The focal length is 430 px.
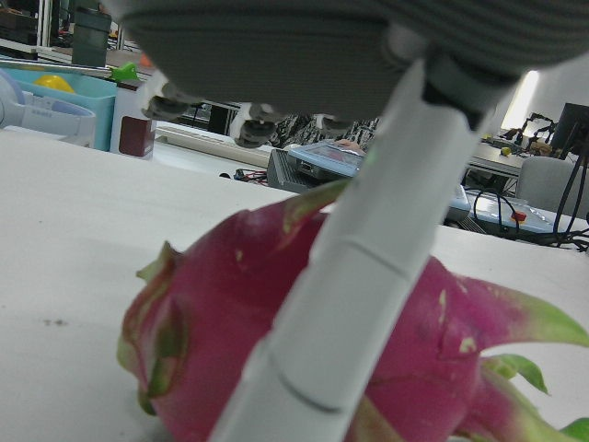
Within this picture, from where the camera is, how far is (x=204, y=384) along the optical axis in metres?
0.12

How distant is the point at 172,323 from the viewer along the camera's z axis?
128 millimetres

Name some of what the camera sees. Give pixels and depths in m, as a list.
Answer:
- fruit (230, 313): 0.122 m

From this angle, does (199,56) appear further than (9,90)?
No

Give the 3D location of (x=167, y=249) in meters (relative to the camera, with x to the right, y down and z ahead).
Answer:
(-0.047, 0.011, 0.154)

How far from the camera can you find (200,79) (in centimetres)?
9.2

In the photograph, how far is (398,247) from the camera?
0.07 metres

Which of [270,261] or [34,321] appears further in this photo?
[34,321]

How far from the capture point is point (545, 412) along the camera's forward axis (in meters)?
0.24

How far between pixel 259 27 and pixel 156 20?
0.063 ft

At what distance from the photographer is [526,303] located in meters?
0.15

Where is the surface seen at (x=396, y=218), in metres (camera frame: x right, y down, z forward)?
(0.016, 0.000, 0.066)

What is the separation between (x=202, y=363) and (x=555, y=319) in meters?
0.12

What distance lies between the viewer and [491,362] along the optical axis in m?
0.18

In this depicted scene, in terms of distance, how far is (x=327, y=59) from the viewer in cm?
8.3

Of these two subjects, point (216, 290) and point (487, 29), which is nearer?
point (487, 29)

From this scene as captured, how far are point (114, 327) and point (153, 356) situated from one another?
10.7cm
